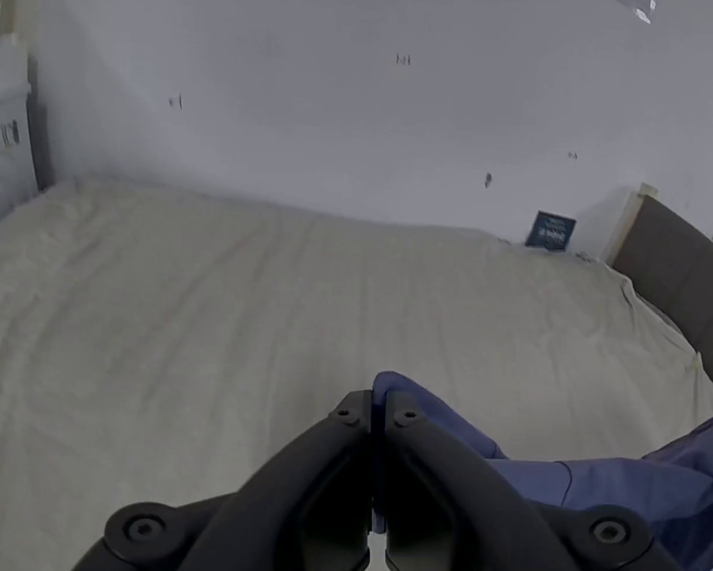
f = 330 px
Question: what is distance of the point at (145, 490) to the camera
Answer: 0.305 m

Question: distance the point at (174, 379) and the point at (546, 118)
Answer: 1.110 m

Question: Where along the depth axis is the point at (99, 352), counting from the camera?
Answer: 0.428 m

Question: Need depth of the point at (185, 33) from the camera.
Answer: 0.671 m

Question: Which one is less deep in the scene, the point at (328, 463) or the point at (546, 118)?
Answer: the point at (328, 463)

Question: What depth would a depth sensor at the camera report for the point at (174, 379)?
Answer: 0.435 m

